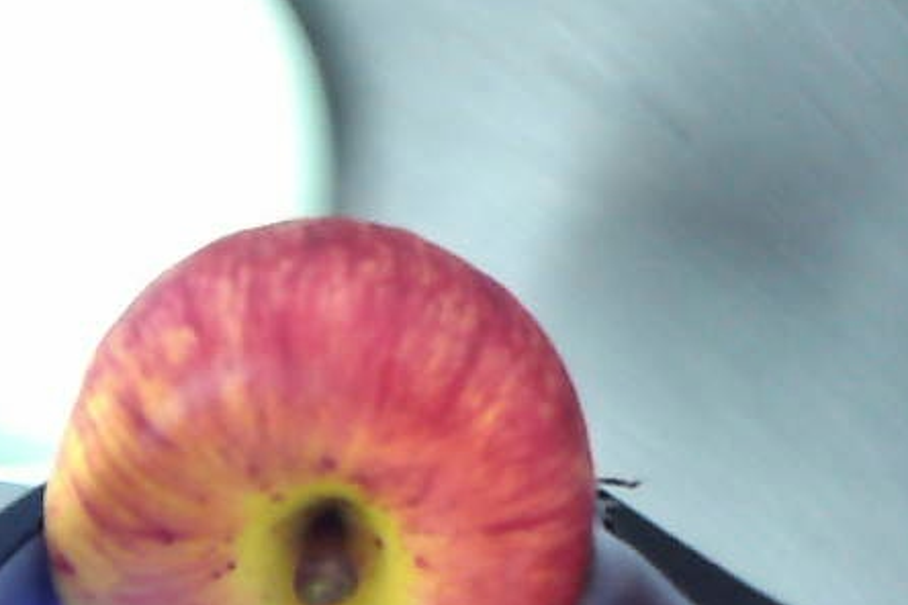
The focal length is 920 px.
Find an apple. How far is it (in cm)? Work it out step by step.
Position in the image: (320, 493)
Edges: (48, 486), (594, 486)
Apparent span = 594 - 48 = 546 px
Physical span ≈ 6.9 cm
Depth = focal length * physical span / apparent span = 920 * 6.9 / 546 = 11.6 cm
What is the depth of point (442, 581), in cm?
11.1
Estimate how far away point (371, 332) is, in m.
0.105
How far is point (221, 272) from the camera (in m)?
0.112
